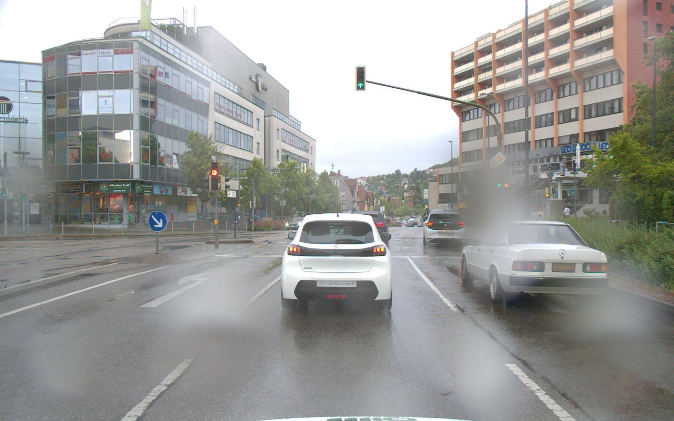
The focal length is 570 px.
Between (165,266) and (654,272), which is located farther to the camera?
(165,266)

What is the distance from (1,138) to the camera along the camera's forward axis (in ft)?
191

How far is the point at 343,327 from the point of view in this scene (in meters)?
7.82

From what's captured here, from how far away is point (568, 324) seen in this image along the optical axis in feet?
26.9

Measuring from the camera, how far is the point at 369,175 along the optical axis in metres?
8.14

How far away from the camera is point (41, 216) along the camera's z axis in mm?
59610

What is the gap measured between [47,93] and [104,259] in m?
44.9

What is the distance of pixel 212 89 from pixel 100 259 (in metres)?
55.9

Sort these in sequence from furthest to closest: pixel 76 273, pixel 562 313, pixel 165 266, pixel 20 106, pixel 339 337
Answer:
pixel 20 106, pixel 165 266, pixel 76 273, pixel 562 313, pixel 339 337

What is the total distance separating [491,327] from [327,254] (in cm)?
266

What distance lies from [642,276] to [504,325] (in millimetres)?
4882

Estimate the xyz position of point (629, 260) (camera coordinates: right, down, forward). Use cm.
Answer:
(595, 106, 1174)

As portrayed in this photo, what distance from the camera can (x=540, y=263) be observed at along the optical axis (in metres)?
8.50

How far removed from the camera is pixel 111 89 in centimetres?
5136

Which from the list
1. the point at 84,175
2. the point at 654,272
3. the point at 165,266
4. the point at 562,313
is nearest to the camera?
the point at 562,313

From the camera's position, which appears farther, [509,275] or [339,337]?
[509,275]

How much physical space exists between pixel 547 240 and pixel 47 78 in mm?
55883

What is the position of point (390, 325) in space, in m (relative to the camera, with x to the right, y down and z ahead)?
(0.65, 1.53, 7.69)

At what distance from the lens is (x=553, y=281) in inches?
324

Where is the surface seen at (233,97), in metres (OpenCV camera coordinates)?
(-14.71, -14.19, 76.77)

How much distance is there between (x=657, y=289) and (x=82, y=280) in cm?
1106

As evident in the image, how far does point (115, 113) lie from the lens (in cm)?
5136

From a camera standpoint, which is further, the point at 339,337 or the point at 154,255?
the point at 154,255
